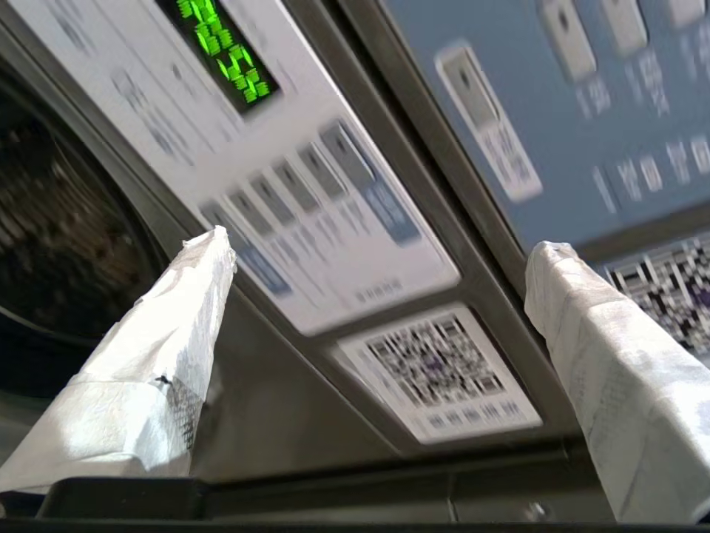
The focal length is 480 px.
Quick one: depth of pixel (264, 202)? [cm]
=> Approx. 21.4 cm.
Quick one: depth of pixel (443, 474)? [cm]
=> Approx. 37.4 cm.
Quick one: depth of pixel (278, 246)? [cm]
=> Approx. 22.8 cm.
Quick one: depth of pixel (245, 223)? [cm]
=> Approx. 22.5 cm.
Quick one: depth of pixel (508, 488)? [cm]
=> Approx. 33.8 cm.
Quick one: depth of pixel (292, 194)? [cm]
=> Approx. 20.9 cm.
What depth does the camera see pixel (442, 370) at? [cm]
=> Approx. 25.8 cm.
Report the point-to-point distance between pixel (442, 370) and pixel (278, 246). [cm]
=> Approx. 10.9 cm.
